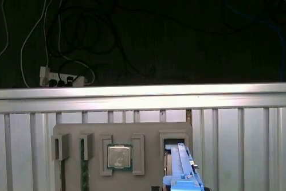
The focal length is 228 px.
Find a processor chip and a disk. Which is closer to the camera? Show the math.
Processor chip: at (119, 156), depth ≈ 32.6 cm
Disk: at (181, 165), depth ≈ 17.6 cm
Comparison: 17.6 < 32.6
Answer: disk
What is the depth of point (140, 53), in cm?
117.7
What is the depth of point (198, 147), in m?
0.350
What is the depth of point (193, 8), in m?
1.173
